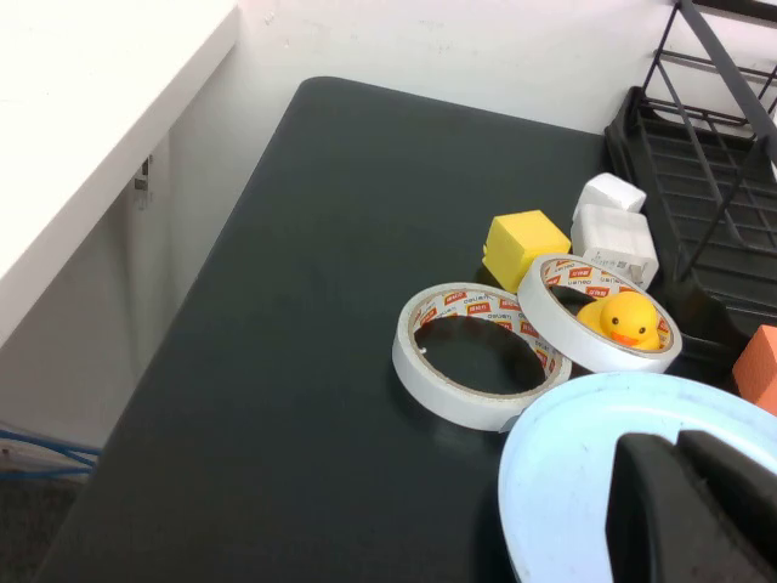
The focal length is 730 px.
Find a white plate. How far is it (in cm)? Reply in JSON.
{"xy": [560, 448], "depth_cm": 37.0}
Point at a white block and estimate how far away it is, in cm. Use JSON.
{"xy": [611, 237], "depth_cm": 47.7}
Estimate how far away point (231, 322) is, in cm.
40.3
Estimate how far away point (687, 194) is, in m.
0.546
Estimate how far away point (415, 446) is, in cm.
35.7
